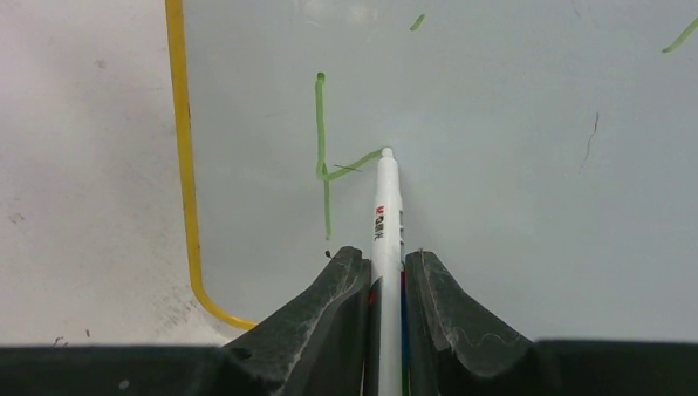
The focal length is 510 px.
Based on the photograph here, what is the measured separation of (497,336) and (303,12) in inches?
5.31

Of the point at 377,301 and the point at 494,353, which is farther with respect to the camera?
the point at 377,301

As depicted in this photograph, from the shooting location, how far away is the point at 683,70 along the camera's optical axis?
0.511 ft

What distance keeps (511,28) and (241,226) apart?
0.141 metres

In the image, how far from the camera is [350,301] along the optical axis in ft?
0.325

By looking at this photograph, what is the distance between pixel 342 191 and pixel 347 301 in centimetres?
11.4

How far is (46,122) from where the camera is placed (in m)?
0.347

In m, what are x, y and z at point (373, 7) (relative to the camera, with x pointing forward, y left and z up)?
(0.169, -0.008, 0.063)

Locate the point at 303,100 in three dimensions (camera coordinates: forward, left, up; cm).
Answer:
(19.3, 1.6, 3.7)

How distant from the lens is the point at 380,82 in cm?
18.2

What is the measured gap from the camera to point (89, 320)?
289mm

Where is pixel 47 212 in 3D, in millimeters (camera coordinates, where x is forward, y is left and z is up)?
(318, 178, -9)

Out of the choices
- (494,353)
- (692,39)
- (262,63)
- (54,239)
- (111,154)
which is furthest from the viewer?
(111,154)

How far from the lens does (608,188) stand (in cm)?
18.3

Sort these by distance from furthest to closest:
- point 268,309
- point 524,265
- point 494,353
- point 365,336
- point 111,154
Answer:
point 111,154 > point 268,309 > point 524,265 > point 365,336 > point 494,353

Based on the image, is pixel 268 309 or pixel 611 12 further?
pixel 268 309

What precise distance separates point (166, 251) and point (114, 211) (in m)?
0.043

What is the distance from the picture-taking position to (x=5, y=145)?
13.28 inches

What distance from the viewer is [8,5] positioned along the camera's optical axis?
390 mm

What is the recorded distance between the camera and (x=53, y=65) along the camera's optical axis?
0.367 meters

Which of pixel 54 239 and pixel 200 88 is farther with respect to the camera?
pixel 54 239

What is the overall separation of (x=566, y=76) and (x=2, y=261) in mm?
311

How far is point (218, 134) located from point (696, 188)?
0.604 feet
